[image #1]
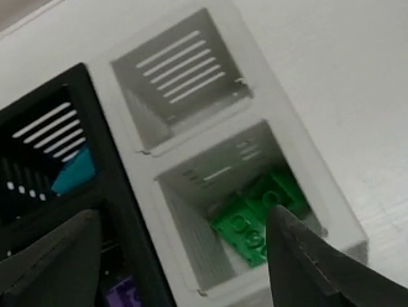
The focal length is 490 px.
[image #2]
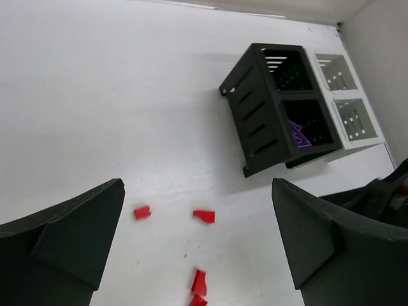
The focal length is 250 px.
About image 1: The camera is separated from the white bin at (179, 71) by 14.6 inches.
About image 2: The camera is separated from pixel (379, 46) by 26.8 inches.
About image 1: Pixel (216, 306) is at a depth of 10.2 inches.
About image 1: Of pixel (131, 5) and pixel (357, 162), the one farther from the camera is pixel (131, 5).
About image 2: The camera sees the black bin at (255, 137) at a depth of 16.3 inches.
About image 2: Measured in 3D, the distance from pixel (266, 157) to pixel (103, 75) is 12.0 inches.
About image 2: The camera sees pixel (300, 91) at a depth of 15.3 inches.
